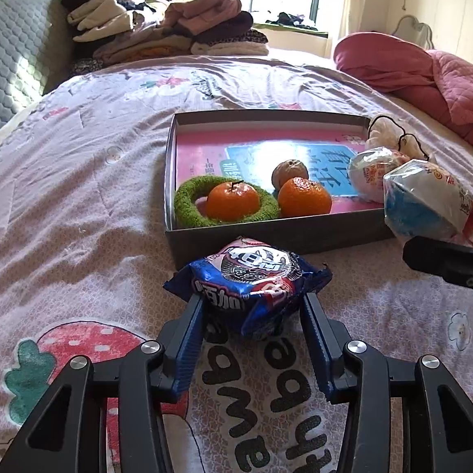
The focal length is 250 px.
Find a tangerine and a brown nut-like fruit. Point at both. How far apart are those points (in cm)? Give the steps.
Tangerine: at (233, 200), depth ≈ 17.0 cm
Brown nut-like fruit: at (288, 171), depth ≈ 20.8 cm
Difference across the image ≈ 5.2 cm
Depth difference = 20.8 - 17.0 = 3.8 cm
Distance = sqrt(difference across the image^2 + depth difference^2) = sqrt(5.2^2 + 3.8^2) = 6.4 cm
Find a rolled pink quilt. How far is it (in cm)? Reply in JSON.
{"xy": [444, 80], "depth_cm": 57.3}
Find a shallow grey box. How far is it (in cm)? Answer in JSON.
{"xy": [280, 235], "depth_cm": 16.1}
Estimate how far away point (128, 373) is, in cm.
6.2
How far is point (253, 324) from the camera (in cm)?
10.3
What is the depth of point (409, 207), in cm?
10.1
